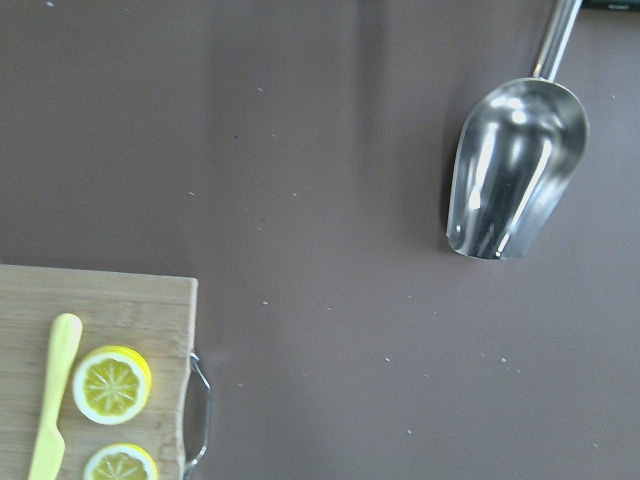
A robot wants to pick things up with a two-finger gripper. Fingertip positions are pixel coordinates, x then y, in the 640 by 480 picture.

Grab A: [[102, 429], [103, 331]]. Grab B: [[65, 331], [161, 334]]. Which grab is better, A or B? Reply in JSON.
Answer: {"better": "A", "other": "misses"}

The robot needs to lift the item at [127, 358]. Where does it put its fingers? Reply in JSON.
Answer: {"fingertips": [[80, 343], [149, 418]]}

